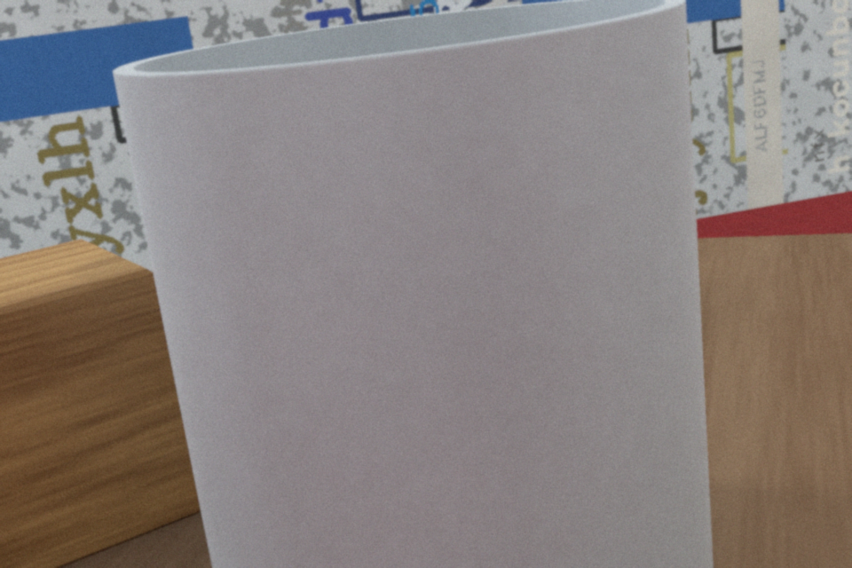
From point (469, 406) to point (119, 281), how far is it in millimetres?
105

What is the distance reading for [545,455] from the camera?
150mm

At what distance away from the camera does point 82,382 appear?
221 millimetres

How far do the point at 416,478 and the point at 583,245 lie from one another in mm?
39

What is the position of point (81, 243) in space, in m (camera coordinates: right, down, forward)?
(-0.082, -0.010, 0.257)

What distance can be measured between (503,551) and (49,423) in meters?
0.111

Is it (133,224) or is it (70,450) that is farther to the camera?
(133,224)

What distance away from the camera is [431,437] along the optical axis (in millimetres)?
146

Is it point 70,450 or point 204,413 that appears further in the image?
point 70,450

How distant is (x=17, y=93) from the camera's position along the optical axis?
605mm

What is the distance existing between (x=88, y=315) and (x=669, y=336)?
121mm

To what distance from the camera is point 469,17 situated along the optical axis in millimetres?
214

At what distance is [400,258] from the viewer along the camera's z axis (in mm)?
139

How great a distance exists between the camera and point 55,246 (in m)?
0.258

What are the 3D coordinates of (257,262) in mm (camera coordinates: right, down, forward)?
(-23, -3, 145)

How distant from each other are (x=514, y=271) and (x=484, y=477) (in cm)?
2.9

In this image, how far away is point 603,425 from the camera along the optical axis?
0.501 feet

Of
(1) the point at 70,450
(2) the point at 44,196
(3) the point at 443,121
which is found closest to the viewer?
(3) the point at 443,121

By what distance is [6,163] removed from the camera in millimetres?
613

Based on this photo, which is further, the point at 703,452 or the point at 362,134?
the point at 703,452

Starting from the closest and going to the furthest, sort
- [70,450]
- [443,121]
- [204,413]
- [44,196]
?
[443,121], [204,413], [70,450], [44,196]

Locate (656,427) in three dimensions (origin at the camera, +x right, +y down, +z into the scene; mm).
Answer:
(34, 21, 160)

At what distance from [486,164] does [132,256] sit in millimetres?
538
